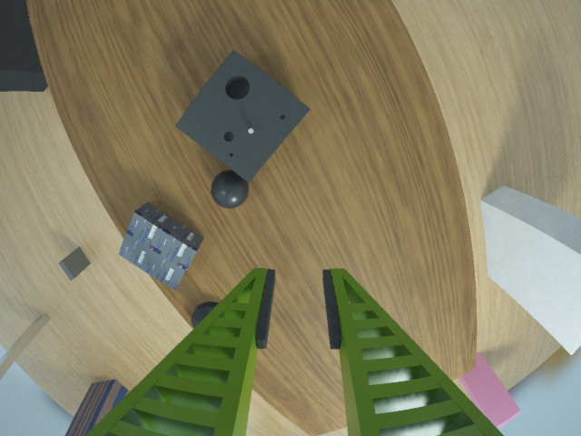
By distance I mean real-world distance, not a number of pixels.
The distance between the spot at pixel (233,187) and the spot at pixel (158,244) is 6.1 in.
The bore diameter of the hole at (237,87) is 1.2 in.
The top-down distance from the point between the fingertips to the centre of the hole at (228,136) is 2.8 in.
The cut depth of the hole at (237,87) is 1.2 in.
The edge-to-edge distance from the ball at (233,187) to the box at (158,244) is 3.0 in.
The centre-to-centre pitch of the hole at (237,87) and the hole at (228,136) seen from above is 2.4 in.
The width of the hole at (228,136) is 0.5 in.
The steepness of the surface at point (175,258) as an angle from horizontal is 0 deg.
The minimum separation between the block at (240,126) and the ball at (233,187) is 0.3 in.
